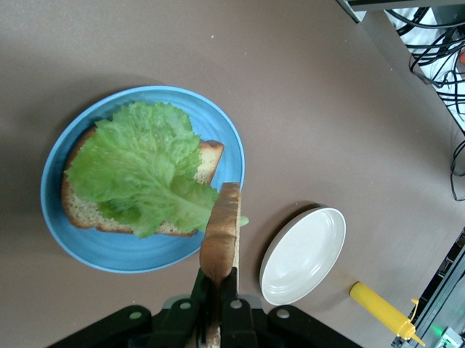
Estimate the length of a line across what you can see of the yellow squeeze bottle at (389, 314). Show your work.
Actual size ≈ 4.7 cm
Endpoints: (383, 323), (394, 308)
Apparent size = sqrt((394 - 383)^2 + (323 - 308)^2) = 19 px
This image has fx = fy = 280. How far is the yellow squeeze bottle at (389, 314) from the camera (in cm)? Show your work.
Depth = focal length * actual size / apparent size = 280 * 4.7 / 19 = 69.3 cm
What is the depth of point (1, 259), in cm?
24.9
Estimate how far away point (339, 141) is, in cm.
45.7
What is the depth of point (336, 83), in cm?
39.9
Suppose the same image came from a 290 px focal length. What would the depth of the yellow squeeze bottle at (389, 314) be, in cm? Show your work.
Depth = focal length * actual size / apparent size = 290 * 4.7 / 19 = 71.7 cm
